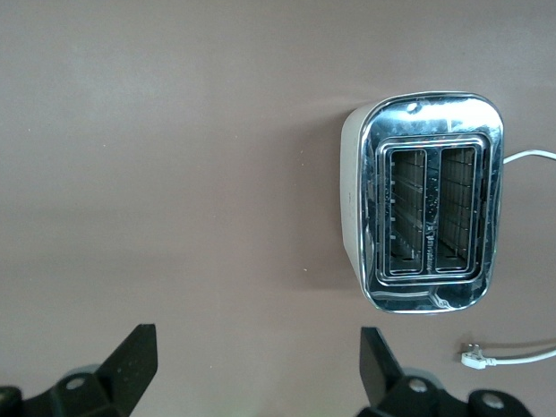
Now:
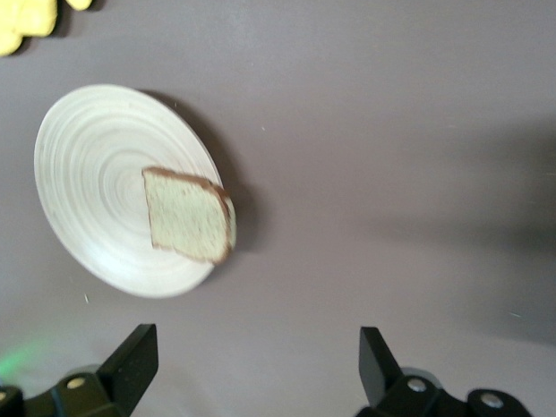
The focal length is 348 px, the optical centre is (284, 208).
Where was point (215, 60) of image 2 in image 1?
[61, 97]
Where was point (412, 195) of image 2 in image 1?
[219, 188]
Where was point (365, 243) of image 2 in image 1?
[193, 229]
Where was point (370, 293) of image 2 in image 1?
[203, 269]
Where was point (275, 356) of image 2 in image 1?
hidden
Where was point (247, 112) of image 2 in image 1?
[90, 135]
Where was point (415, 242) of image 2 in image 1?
[228, 223]
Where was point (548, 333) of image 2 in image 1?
[328, 280]
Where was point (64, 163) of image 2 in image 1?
out of view
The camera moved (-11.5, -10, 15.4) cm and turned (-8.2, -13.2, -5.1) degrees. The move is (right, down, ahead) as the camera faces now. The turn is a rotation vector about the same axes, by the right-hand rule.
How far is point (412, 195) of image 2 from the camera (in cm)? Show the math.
In image 1: (219, 188)
Lens distortion: small
Corrected for the turn = (219, 188) rotated by (8.2, 13.2, 5.1) degrees = (304, 136)
Shift in x = 304 − 412 = -108 px
Pixels from centre = 304 − 284 = 20 px
Depth = (focal length × move right − pixels from centre × move ahead) / shift = (348 × (-11.5) − 20 × 15.4) / (-108) = (-4002 − 308) / (-108) = -4310 / (-108) = 39.9 cm
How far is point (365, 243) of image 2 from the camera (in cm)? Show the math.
In image 1: (193, 229)
Lens distortion: small
Corrected for the turn = (193, 229) rotated by (8.2, 13.2, 5.1) degrees = (276, 175)
Shift in x = 276 − 365 = -89 px
Pixels from centre = 276 − 284 = -8 px
Depth = (focal length × move right − pixels from centre × move ahead) / shift = (348 × (-11.5) − (-8) × 15.4) / (-89) = (-4002 − (-123.2)) / (-89) = -3878.8 / (-89) = 43.6 cm
